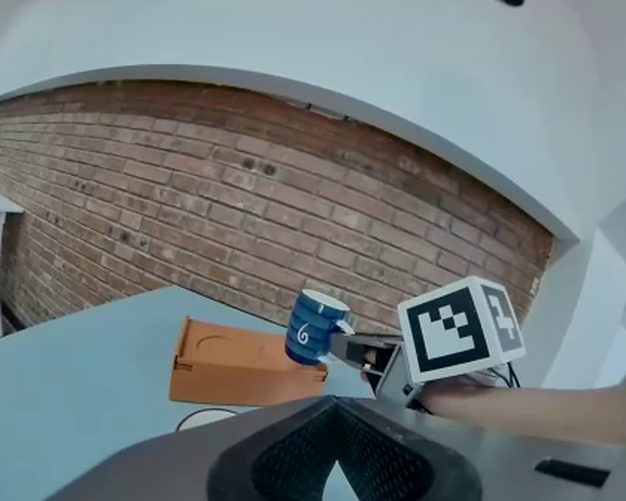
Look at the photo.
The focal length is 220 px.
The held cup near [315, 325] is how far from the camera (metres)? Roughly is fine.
Depth: 0.28 metres.

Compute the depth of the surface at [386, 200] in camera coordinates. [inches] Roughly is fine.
Looks like 26 inches.

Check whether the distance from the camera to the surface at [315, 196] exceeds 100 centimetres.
no

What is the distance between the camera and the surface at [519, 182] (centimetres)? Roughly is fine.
I'd estimate 50 centimetres.

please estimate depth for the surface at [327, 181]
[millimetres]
About 667 millimetres.

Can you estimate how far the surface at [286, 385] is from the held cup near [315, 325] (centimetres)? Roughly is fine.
Somewhere around 13 centimetres.

